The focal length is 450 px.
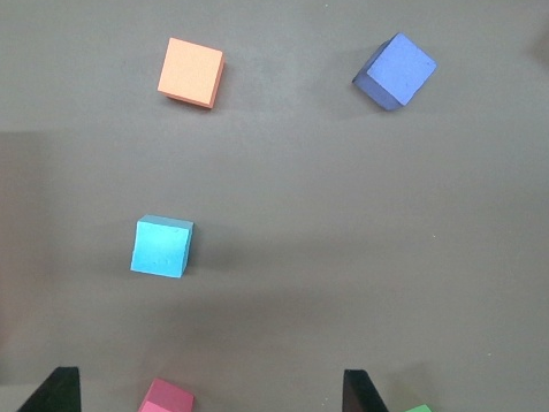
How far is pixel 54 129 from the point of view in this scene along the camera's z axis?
1.776 feet

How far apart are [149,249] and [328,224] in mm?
231

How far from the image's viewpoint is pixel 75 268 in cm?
56.6

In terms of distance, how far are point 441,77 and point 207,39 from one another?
0.297m

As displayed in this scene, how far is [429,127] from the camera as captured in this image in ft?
1.922

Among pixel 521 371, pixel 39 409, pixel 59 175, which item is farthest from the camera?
pixel 521 371

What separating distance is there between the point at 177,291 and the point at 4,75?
1.145 feet

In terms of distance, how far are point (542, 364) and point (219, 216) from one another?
1.620 ft

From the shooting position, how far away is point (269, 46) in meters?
0.554

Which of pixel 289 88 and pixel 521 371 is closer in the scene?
pixel 289 88

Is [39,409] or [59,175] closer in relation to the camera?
[39,409]

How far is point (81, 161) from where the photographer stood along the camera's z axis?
0.550 m

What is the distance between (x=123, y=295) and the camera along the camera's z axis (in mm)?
576

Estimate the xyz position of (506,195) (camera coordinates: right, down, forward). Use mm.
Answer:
(304, -14, 606)

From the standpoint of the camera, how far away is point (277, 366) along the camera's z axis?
608 mm

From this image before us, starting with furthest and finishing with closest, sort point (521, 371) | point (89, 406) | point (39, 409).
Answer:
1. point (521, 371)
2. point (89, 406)
3. point (39, 409)

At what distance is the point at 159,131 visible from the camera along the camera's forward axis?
55.4 cm

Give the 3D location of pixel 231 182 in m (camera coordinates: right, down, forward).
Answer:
(-0.055, -0.030, 0.571)

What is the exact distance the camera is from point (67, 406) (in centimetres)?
13.5

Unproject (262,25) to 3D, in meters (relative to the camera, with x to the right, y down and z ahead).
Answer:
(-0.015, -0.222, 0.550)

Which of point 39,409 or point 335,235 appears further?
point 335,235

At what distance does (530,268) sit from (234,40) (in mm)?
493

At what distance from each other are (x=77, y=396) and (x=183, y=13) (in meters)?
0.496
